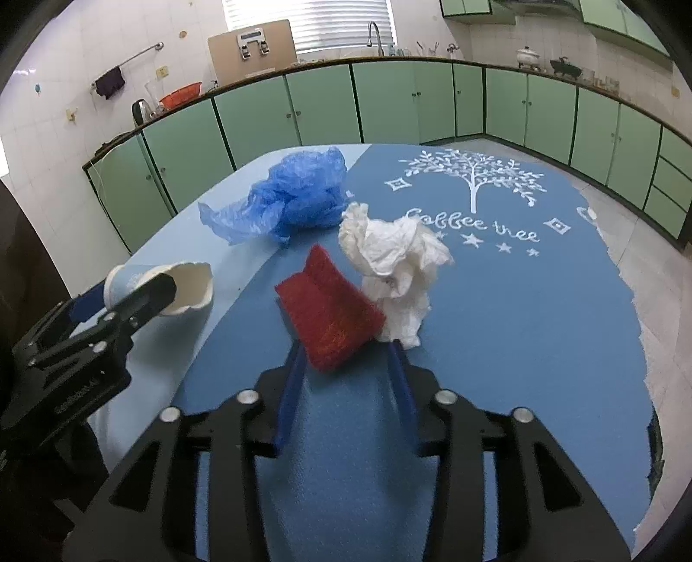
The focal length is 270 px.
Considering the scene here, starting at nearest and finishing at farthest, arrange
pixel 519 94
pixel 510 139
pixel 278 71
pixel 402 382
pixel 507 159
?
pixel 402 382 → pixel 507 159 → pixel 278 71 → pixel 519 94 → pixel 510 139

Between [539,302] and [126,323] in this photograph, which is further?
[539,302]

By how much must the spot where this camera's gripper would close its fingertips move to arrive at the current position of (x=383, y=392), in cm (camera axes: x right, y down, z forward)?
(1.8, 2.1, 0.1)

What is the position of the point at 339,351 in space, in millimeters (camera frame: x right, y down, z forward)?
(-4, 32, 121)

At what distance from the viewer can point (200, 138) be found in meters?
1.139

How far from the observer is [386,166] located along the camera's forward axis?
0.341m

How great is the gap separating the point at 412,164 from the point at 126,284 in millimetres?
356

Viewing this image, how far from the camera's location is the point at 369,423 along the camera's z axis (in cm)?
11.9

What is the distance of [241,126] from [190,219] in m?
1.264

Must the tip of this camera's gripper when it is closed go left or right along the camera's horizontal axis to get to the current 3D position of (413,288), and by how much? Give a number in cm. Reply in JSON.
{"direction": "right", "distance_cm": 2.9}

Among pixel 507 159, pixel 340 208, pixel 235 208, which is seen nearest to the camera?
pixel 235 208

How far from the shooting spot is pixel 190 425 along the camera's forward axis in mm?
63

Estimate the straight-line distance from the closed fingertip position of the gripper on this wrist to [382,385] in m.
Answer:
0.026

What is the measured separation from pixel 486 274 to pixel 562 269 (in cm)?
7.5

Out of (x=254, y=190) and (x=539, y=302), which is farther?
(x=254, y=190)

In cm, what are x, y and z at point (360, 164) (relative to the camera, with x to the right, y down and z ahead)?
(1.9, -17.1, 35.9)

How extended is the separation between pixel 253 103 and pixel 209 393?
157.5 cm

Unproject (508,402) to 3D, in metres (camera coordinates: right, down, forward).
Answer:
(0.086, 0.064, 0.112)

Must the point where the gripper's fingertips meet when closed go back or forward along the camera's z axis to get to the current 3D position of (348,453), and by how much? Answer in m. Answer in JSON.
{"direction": "back", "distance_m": 0.020}

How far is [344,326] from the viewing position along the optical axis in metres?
0.127

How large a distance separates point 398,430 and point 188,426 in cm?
9.5

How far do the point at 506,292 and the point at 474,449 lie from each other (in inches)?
5.55

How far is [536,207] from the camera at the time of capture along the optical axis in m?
0.230

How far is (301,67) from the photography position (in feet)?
3.776

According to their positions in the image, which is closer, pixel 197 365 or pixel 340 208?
pixel 197 365

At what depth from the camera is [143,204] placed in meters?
1.142

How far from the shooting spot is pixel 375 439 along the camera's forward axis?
0.113 m
